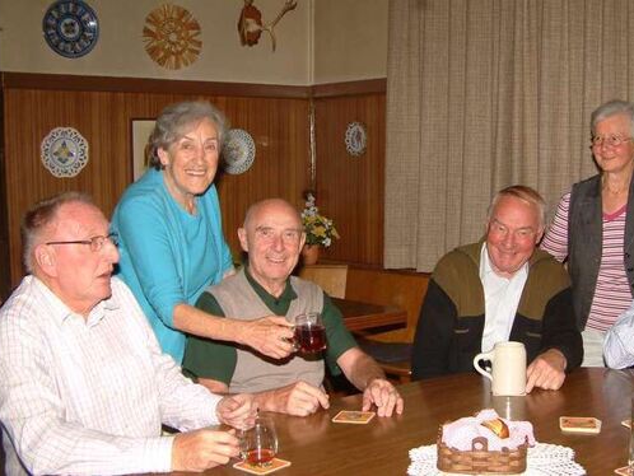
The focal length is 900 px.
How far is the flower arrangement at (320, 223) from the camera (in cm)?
628.1
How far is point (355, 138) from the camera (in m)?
6.758
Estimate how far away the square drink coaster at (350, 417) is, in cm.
258.0
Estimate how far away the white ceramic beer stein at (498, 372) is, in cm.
283.0
